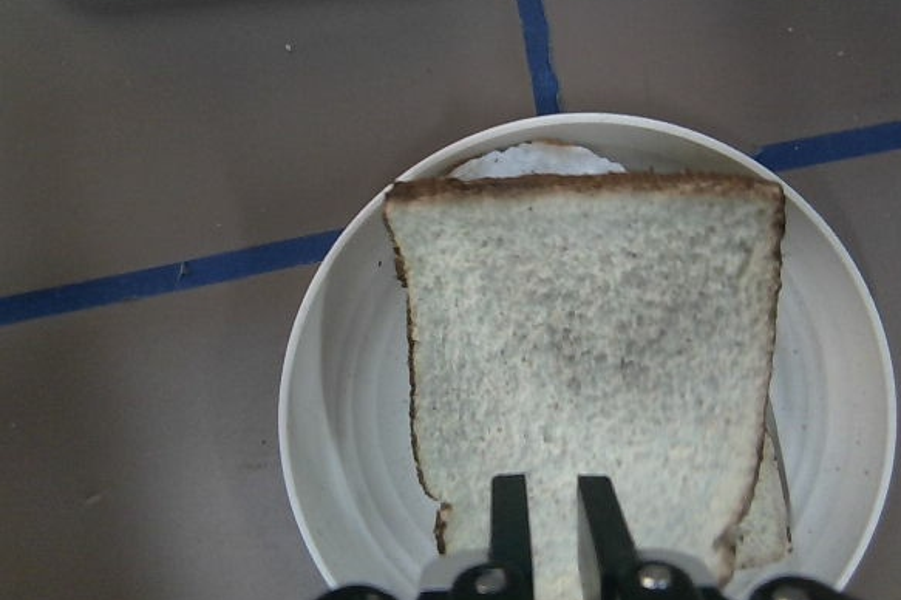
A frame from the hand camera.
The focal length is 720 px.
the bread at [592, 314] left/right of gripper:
right
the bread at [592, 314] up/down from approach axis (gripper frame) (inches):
up: 1.5
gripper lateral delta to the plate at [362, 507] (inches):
left: 2.3
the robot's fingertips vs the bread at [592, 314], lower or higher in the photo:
lower
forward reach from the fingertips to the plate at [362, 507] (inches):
3.3
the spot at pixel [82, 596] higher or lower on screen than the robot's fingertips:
lower
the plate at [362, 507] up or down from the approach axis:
down
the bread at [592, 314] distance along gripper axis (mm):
49
